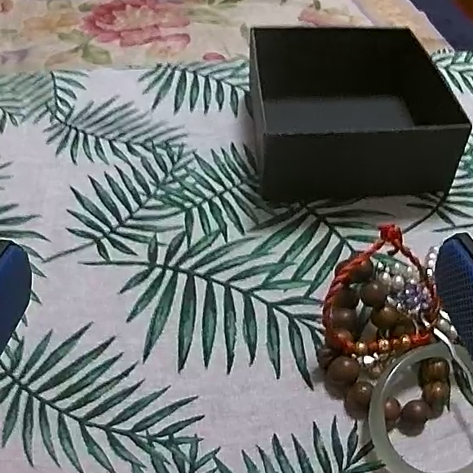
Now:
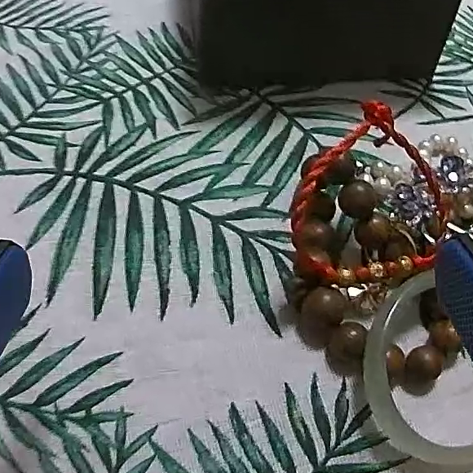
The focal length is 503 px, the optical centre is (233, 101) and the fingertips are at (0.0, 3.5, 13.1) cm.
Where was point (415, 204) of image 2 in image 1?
[416, 298]
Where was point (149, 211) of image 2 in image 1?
[221, 297]
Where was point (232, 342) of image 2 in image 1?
[278, 392]
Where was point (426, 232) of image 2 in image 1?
[424, 318]
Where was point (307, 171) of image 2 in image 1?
[338, 273]
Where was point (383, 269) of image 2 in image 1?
[389, 344]
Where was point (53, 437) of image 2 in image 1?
[143, 453]
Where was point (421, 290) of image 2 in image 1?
[418, 359]
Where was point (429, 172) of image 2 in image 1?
[428, 278]
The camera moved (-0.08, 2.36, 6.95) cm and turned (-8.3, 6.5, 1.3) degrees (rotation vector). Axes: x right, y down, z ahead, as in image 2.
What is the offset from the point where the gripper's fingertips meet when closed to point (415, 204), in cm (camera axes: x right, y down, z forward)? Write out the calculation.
Same point in image 1: (416, 298)
Lens distortion: too large to triangulate
Estimated depth: about 17.0 cm
Right of the camera: about 6.6 cm
Down from the camera: about 3.7 cm
Offset = (right, down, depth) - fingertips = (6.6, 3.7, 17.0) - (0.0, 3.5, 13.1) = (6.6, 0.2, 3.9) cm
Between the fingers? no
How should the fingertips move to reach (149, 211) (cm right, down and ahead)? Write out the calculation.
Same point in image 1: (221, 297)
Lens distortion: large, but it has little effect on this depth
With the camera's turn undone = (221, 297) rotated by (8.3, -6.5, -1.3) degrees = (169, 219)
Disparity in x = 169 - 149 = 20 px
Pixels from centre = 169 - 233 = -64 px
Depth = (focal length * move right - pixels from centre * move ahead) / disparity = (503 * (-0.08) - (-64) * 6.95) / 20 = (-40.24 - (-444.8)) / 20 = 404.56 / 20 = 20.2 cm
Right of the camera: about -3.4 cm
Down from the camera: about 4.6 cm
Offset = (right, down, depth) - fingertips = (-3.4, 4.6, 20.2) - (0.0, 3.5, 13.1) = (-3.4, 1.1, 7.1) cm
Between the fingers? no
